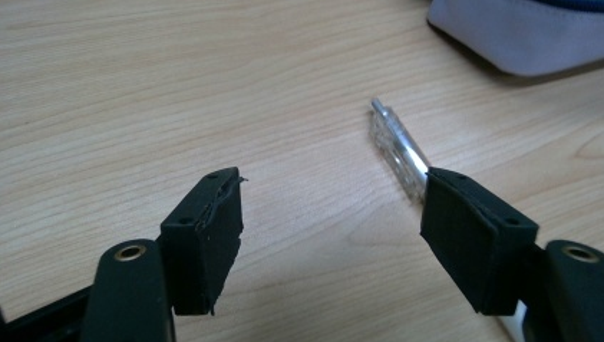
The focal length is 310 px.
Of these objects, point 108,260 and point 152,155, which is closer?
point 108,260

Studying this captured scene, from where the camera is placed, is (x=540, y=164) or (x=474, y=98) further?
(x=474, y=98)

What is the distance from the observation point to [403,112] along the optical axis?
0.174 metres

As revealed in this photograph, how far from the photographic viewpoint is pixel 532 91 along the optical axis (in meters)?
0.184

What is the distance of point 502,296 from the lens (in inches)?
2.74

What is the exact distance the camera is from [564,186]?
0.490ft

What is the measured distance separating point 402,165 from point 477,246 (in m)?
0.080

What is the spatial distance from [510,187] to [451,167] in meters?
0.028

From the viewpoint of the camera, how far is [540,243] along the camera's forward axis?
134mm

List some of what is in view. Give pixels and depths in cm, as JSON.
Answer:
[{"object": "pen", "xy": [399, 147], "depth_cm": 15.1}]

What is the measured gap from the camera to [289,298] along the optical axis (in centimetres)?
12.1

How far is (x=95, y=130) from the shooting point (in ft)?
0.543

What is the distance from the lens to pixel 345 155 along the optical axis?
0.158m

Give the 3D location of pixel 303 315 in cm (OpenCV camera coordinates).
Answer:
(0.1, 5.5, 11.8)

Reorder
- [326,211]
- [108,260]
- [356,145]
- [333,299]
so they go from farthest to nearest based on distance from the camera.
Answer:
[356,145] > [326,211] > [333,299] > [108,260]

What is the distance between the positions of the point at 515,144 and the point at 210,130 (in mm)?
162

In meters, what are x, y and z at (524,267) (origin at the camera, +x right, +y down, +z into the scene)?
(0.048, 0.021, 0.067)

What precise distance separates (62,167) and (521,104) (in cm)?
25.0
